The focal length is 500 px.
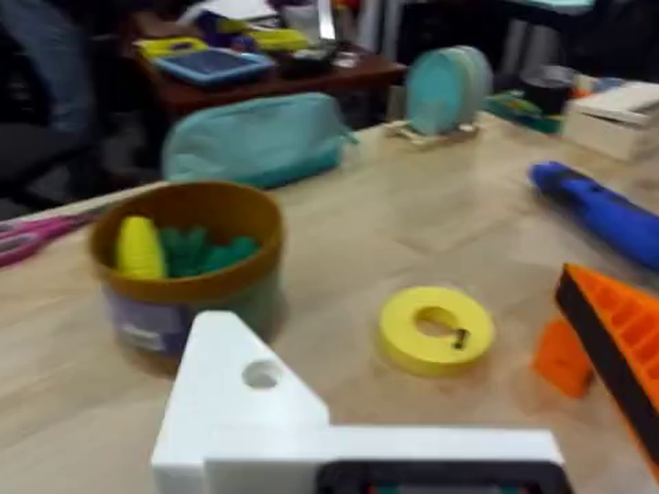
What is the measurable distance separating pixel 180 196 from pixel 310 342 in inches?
6.50

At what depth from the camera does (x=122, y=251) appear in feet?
1.239

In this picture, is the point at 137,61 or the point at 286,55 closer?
the point at 286,55

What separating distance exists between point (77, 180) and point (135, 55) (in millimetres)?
700

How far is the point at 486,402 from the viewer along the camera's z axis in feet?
1.157

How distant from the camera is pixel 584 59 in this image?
1761mm

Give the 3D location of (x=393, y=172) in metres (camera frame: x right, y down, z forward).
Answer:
(0.085, -0.100, 0.667)

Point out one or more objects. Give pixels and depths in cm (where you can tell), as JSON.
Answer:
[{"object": "small orange block", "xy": [562, 360], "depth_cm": 35.7}, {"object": "bucket", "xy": [181, 268]}, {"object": "bare white mount", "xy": [235, 400]}]

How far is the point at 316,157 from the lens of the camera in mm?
644

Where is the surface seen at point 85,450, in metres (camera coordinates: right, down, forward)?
(-0.161, 0.135, 0.328)

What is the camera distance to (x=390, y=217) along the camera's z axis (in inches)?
22.36

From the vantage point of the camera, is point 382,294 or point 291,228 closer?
point 382,294

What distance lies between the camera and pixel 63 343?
0.413 meters

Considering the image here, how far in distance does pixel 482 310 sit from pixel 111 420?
0.293 meters

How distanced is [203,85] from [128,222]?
100.9cm

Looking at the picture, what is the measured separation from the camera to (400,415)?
1.132ft

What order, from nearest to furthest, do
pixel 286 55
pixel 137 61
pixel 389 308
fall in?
pixel 389 308 < pixel 286 55 < pixel 137 61

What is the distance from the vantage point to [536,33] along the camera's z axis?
2252 mm
